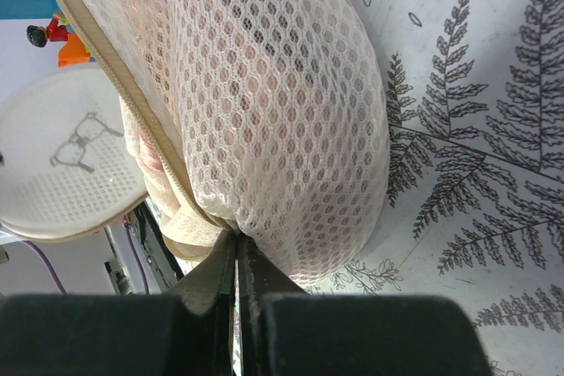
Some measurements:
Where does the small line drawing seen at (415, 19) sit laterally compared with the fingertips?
right: 48 millimeters
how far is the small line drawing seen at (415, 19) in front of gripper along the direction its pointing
12 millimeters
